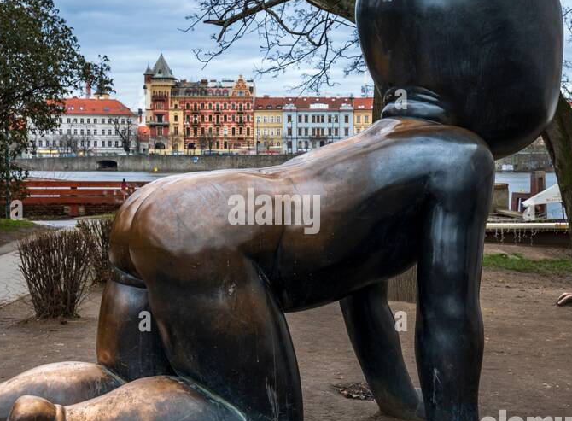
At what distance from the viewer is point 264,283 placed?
10.9 feet

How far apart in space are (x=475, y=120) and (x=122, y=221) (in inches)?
55.6

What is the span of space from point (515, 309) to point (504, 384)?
3857 millimetres

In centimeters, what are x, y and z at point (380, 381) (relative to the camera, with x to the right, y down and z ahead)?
(44, 79, 428)

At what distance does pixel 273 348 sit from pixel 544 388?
8.16 feet

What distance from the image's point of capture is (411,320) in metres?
8.43

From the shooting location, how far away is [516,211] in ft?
139

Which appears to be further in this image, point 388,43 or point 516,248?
point 516,248

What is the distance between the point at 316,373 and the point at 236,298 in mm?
2695

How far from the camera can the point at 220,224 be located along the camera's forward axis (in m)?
3.23

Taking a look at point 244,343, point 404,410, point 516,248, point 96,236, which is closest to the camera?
point 244,343

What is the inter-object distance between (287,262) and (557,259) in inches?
557

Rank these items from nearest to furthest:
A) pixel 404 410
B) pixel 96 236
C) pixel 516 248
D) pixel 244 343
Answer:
pixel 244 343 → pixel 404 410 → pixel 96 236 → pixel 516 248

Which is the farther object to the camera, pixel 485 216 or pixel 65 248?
pixel 65 248

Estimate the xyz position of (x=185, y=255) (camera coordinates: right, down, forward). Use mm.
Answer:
(-343, 155, 3174)

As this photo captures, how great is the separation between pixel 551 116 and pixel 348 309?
121 centimetres

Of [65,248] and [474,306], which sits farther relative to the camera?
[65,248]

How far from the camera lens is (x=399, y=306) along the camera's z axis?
30.4 ft

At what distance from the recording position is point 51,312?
8.93 meters

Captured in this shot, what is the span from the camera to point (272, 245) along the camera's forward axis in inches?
130

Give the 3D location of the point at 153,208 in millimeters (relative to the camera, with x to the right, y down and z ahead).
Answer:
(-469, -5, 3289)

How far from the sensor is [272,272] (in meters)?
3.35

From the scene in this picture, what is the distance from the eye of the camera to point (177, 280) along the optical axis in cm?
319
